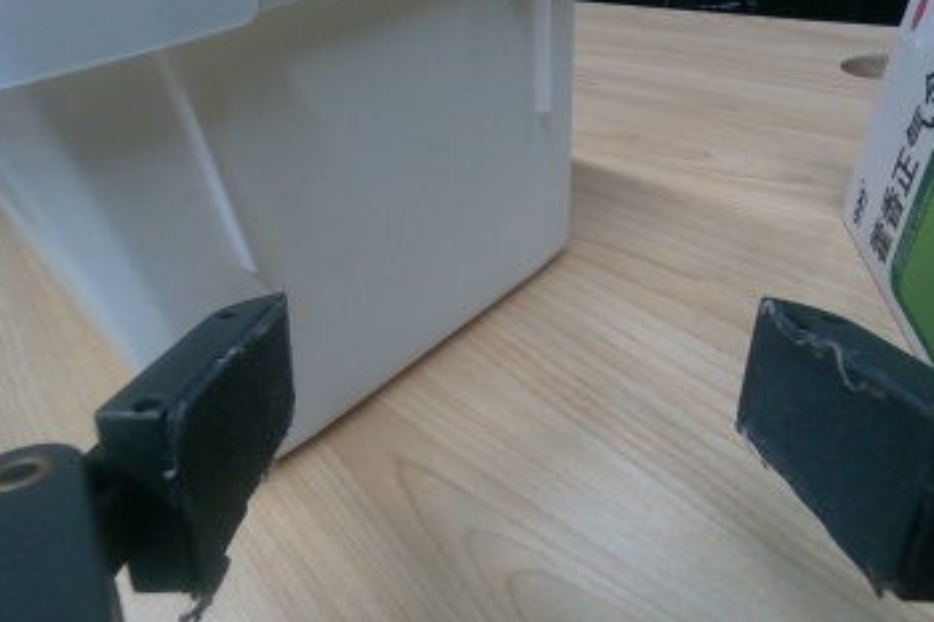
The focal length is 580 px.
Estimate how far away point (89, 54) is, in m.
0.09
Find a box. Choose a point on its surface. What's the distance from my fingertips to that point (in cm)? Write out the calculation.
Where the fingertips would meet: pixel (505, 336), depth ≈ 11.2 cm
Box: pixel (317, 155), depth ≈ 13.4 cm
Ahead = object depth − fingertip depth = 13.4 − 11.2 = 2.2 cm
Right of the fingertips ≈ -4.2 cm
Down from the fingertips ≈ -4.1 cm
Distance = √(ahead² + right² + down²) = √(2.2² + (-4.2)² + (-4.1)²) = 6.3 cm
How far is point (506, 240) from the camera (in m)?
0.20
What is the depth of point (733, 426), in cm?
16.3
